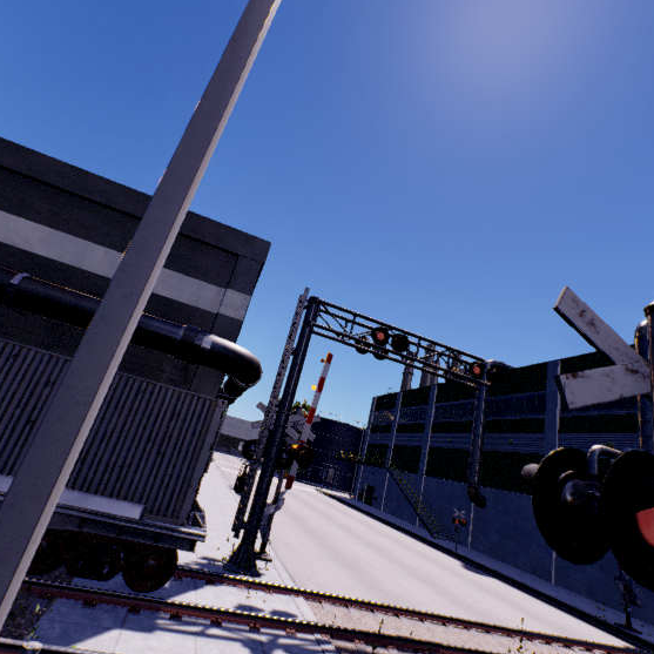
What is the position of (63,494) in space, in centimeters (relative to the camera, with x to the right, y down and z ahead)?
(-502, 320, 711)

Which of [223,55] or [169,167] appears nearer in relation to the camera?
[169,167]

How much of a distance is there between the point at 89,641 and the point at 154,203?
23.1 ft

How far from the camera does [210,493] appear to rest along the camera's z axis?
2379 centimetres

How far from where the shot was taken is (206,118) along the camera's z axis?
2.57 metres

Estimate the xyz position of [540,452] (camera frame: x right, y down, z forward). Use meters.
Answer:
(15.71, 9.26, 27.85)

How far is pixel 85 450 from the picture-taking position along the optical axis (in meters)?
7.49

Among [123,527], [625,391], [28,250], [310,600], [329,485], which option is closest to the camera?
[625,391]

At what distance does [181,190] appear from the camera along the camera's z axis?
2.38 meters

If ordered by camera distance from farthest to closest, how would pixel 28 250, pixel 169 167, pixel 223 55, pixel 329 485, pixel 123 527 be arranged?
pixel 329 485 → pixel 28 250 → pixel 123 527 → pixel 223 55 → pixel 169 167

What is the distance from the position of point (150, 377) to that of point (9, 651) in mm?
8275

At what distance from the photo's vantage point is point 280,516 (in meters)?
24.0

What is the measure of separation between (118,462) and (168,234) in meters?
7.13

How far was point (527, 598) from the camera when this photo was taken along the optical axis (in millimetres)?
18868

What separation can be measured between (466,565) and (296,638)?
20.8 meters

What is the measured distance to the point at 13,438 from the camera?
719cm

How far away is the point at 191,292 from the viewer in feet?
45.0

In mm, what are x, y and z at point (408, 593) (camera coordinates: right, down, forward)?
(3008, 9937, 14048)

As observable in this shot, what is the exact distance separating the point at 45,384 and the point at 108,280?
6.30 meters

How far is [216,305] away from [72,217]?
5776mm

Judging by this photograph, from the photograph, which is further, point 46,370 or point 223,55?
point 46,370

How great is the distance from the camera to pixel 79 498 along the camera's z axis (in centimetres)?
717

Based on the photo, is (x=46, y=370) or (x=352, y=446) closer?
(x=46, y=370)
